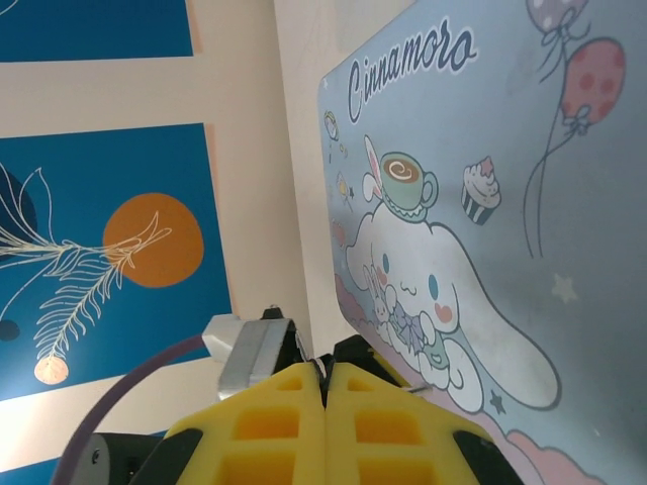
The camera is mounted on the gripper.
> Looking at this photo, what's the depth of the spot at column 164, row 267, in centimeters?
68.9
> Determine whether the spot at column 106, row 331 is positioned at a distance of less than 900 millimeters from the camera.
yes
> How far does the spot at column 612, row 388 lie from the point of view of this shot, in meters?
0.069
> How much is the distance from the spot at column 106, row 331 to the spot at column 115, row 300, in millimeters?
57
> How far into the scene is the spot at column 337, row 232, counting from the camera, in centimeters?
21.2
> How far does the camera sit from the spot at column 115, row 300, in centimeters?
67.5
